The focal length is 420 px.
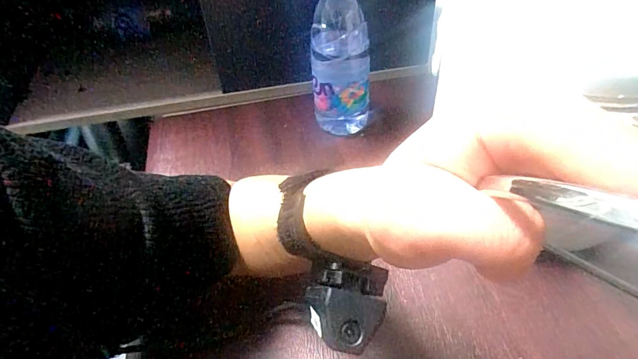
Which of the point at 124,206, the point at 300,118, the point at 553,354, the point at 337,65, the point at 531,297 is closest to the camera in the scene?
the point at 124,206

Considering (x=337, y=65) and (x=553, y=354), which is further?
(x=337, y=65)

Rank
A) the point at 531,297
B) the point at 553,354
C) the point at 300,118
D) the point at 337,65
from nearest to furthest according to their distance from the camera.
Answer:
the point at 553,354
the point at 531,297
the point at 337,65
the point at 300,118

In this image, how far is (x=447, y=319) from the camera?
0.371 metres

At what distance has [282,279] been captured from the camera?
0.355m

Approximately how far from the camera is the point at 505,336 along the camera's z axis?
0.355 meters

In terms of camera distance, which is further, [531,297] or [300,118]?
[300,118]

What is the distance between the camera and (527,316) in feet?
1.198

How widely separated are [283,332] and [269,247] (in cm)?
11.1

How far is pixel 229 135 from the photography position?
580 mm

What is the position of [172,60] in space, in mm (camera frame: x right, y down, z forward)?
(-225, -185, 654)

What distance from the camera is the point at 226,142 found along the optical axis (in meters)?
0.571

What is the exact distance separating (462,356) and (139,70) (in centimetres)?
59.0

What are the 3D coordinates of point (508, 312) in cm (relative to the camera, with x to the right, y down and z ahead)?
(16.9, 11.7, 36.9)

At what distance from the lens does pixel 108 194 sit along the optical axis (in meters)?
0.293

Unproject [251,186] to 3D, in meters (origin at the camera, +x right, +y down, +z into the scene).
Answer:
(-0.053, 0.005, 0.339)

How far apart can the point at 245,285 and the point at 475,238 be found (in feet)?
0.914

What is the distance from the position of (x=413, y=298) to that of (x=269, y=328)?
0.429 ft

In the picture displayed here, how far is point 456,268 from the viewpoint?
400 mm

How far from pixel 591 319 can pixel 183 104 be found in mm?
551

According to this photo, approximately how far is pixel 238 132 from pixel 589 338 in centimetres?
46.2

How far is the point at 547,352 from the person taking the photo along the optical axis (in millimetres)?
343
